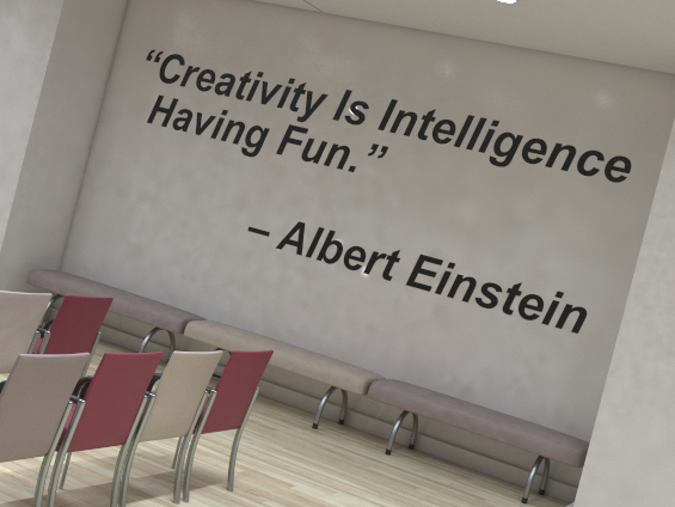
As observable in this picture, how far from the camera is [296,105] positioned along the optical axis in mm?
9782

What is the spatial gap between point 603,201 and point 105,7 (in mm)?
5245

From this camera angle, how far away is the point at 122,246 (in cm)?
1054

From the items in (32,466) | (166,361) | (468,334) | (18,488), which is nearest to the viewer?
(18,488)

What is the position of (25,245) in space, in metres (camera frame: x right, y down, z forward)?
(-2.97, -0.08, 10.36)

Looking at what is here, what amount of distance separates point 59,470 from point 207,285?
5.07m

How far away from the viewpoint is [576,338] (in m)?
8.46

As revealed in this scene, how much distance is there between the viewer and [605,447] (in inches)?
294

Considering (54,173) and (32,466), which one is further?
(54,173)

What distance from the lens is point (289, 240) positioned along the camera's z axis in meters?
9.71

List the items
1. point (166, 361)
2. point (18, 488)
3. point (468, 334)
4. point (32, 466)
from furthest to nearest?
point (166, 361)
point (468, 334)
point (32, 466)
point (18, 488)

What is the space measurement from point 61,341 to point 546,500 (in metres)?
3.94

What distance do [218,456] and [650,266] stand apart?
10.8 feet

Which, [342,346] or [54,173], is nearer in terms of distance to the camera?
[342,346]

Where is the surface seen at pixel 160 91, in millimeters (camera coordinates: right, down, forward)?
(-1721, -1583, 10476)

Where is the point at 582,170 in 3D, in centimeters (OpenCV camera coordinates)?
(200, -68, 854)

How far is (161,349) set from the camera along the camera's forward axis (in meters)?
10.2

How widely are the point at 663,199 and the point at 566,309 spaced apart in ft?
4.80

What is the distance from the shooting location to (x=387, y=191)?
9310mm

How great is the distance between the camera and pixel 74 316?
6656 millimetres

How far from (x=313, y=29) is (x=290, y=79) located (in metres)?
0.50

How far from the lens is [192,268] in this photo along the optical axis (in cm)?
1015

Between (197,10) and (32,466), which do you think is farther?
(197,10)
